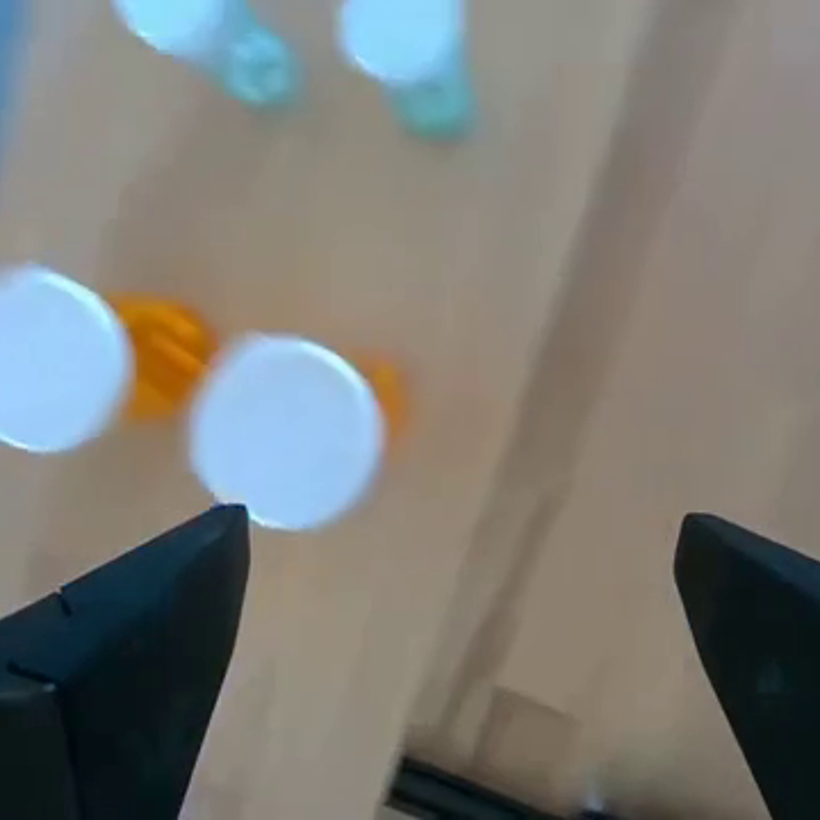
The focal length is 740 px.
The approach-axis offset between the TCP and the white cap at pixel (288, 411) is 0.069 m.
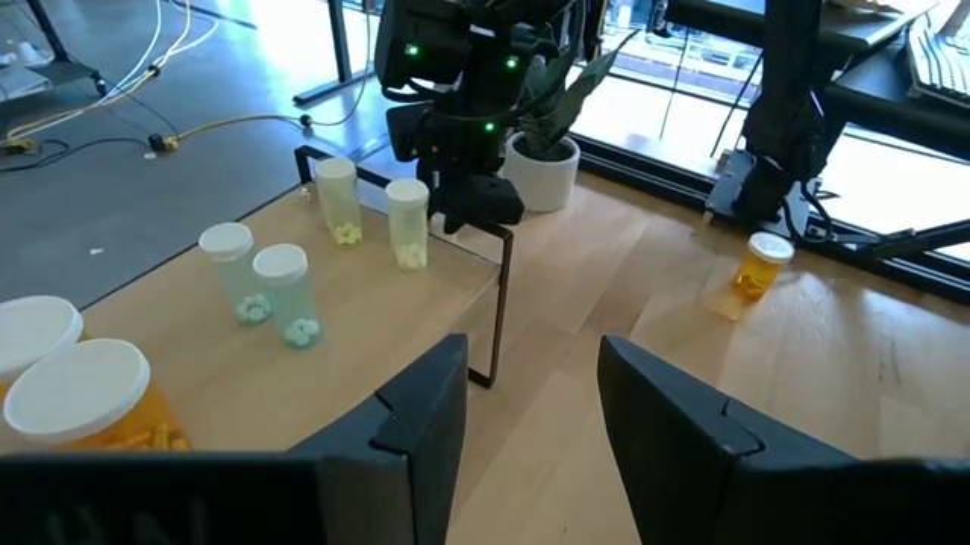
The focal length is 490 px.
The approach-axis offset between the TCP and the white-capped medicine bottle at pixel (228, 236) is 0.169 m.
